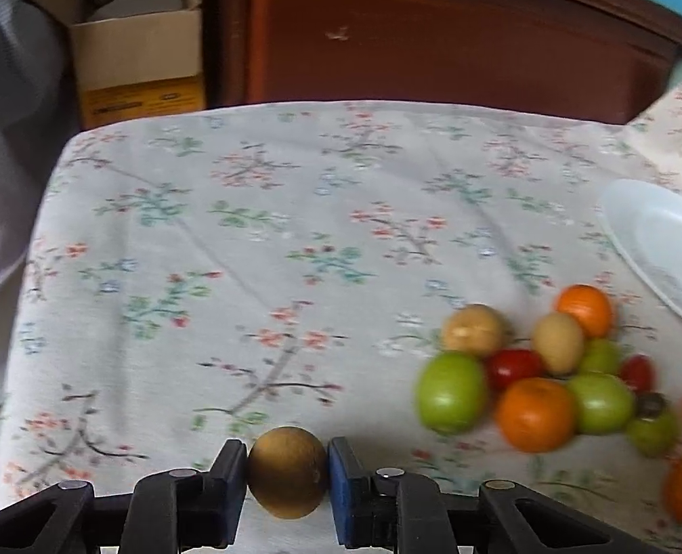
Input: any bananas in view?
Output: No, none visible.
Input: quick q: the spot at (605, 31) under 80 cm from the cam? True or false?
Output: True.
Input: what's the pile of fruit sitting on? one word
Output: Tablecloth
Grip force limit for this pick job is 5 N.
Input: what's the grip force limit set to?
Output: The grip force limit is 5 N.
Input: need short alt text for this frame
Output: Gripper and assorted fruit on floral cloth
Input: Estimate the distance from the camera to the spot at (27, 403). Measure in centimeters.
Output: 17.2 cm.
